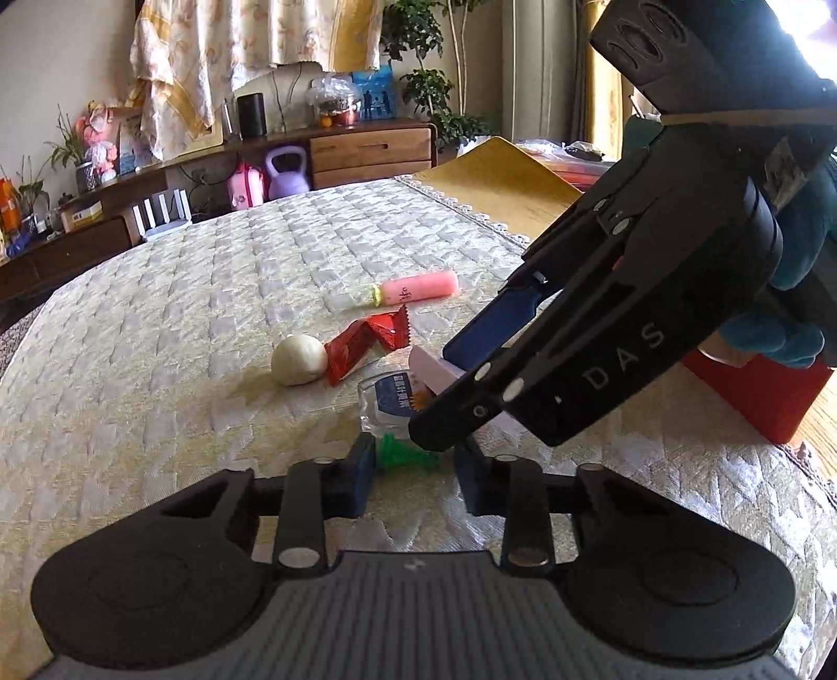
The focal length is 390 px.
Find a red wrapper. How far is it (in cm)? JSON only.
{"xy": [387, 329], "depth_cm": 21.1}
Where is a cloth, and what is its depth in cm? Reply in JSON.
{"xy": [193, 53], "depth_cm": 109.5}
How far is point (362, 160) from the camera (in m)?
1.453
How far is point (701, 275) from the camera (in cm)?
6.5
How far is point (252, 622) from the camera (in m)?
0.042
